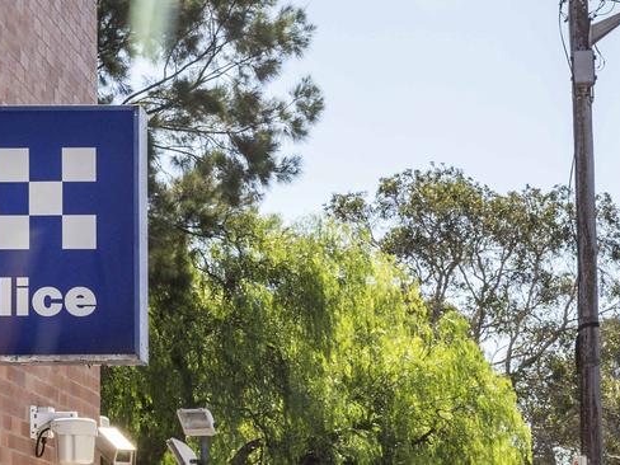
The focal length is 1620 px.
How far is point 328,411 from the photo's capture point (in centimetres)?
2328

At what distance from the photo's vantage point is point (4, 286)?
257 inches

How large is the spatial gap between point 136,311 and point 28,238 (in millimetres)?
535

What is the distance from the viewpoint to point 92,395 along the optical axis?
1080cm

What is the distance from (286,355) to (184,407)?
1670 millimetres

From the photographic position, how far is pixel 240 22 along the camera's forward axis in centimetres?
2562

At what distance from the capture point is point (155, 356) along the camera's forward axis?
23674 millimetres

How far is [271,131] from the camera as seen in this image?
25497 millimetres

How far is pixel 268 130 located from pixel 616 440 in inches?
781

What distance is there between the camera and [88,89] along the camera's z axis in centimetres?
1105

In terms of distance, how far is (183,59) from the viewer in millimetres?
25285

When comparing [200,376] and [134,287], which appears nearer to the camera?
[134,287]

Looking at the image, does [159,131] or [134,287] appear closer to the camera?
[134,287]

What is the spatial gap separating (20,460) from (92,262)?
2.84 m

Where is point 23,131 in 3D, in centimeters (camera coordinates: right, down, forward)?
(-118, -42, 670)

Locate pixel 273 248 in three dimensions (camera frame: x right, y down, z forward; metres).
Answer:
(-0.56, 0.25, 25.04)

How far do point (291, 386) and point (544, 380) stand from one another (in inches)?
773

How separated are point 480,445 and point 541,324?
1831 cm

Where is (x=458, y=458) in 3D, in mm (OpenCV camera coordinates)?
(2215, 3376, 24296)

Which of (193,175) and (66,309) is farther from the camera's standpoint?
(193,175)

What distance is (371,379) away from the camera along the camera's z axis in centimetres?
2505
